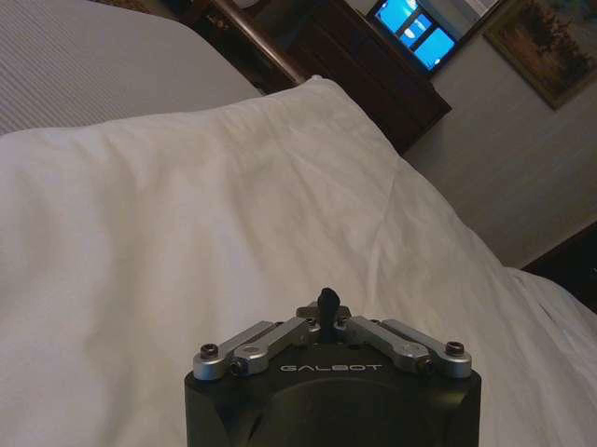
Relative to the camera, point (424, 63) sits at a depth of 2.86 meters.
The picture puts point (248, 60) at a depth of 2.76 meters.
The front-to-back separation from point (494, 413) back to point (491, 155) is 2.59 meters.
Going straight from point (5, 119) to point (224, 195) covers 0.34 meters.
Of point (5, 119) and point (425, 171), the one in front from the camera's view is point (5, 119).
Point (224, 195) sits 0.33 meters from the camera.
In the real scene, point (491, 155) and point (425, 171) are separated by 0.52 meters, point to point.
